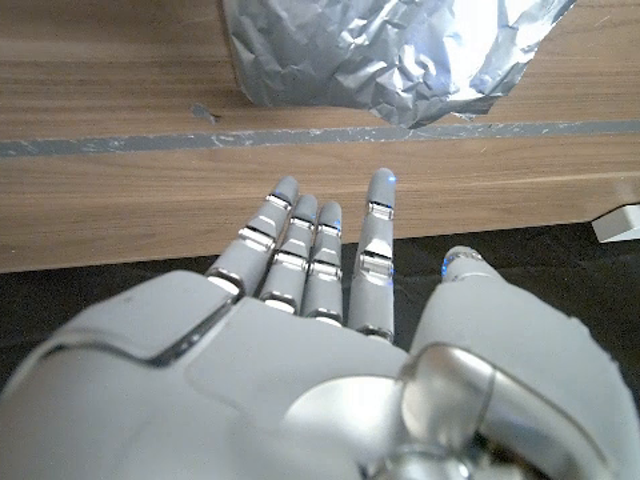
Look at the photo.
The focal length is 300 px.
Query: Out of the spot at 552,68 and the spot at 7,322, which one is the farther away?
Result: the spot at 7,322
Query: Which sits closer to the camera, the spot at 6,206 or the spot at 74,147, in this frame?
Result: the spot at 74,147
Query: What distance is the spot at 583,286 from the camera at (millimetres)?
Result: around 529 millimetres
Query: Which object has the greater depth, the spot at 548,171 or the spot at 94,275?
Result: the spot at 94,275
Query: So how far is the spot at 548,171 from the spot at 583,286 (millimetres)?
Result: around 307 millimetres
